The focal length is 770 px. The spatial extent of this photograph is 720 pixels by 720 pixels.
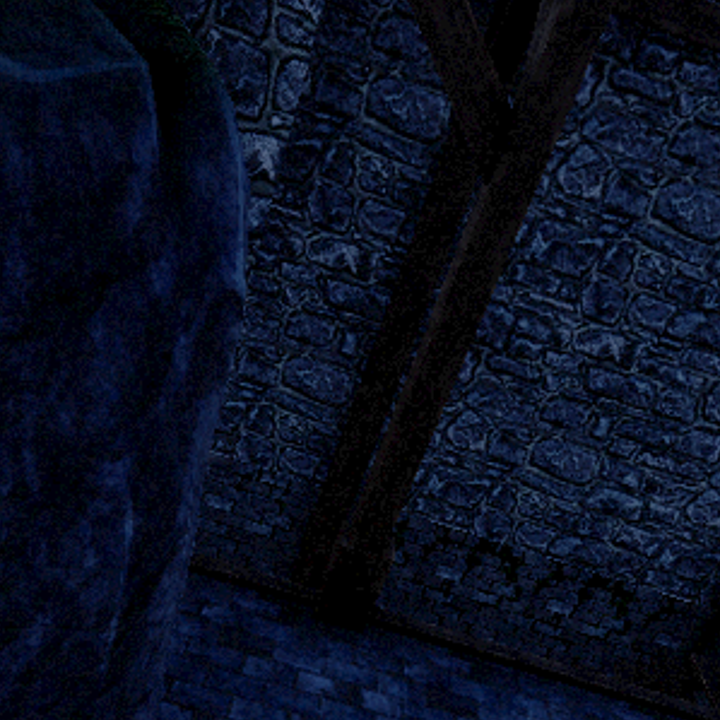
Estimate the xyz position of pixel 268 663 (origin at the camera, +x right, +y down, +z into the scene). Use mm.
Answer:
(-618, 2052, 5038)

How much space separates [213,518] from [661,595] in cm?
567

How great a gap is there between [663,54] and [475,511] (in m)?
5.17

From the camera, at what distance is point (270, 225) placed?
26.5 feet

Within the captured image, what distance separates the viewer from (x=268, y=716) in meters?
4.64

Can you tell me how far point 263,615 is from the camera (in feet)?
17.9

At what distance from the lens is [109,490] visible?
304 cm

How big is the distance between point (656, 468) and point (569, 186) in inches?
134

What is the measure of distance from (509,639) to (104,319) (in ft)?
27.6

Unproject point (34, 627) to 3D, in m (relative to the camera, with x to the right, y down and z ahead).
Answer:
(-1.24, 1.02, 2.86)

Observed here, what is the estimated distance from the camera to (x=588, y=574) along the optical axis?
940 centimetres

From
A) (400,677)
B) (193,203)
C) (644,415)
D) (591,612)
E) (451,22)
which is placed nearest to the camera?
(193,203)

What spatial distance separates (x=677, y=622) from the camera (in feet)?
31.5

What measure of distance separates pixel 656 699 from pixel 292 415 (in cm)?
475

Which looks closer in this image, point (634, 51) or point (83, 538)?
point (83, 538)

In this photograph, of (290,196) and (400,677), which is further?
(290,196)

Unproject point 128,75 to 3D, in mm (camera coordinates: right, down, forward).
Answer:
(-882, -1069, 3020)

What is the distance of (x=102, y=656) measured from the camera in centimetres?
310

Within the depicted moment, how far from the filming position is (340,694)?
4.99 m

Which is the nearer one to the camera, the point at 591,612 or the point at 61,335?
the point at 61,335

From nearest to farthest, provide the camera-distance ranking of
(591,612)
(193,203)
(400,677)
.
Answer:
(193,203)
(400,677)
(591,612)

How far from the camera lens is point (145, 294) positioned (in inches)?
124

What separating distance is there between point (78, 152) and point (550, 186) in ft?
19.1
